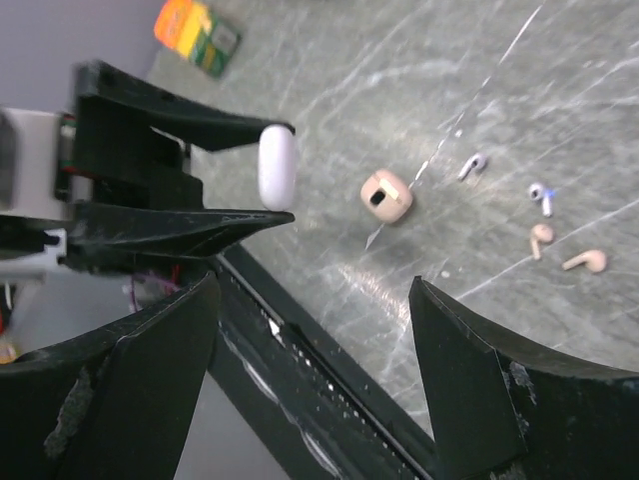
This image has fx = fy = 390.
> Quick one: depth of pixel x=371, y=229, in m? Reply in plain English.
Pixel x=371, y=229 sits 0.431 m from the camera.
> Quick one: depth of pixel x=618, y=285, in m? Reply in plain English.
Pixel x=618, y=285 sits 0.320 m from the camera.
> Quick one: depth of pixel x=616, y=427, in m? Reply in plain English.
Pixel x=616, y=427 sits 0.047 m from the camera.
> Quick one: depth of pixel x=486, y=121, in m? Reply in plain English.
Pixel x=486, y=121 sits 0.384 m from the camera.
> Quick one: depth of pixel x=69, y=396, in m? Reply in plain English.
Pixel x=69, y=396 sits 0.064 m from the camera.
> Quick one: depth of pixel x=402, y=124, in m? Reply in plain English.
Pixel x=402, y=124 sits 0.427 m from the camera.
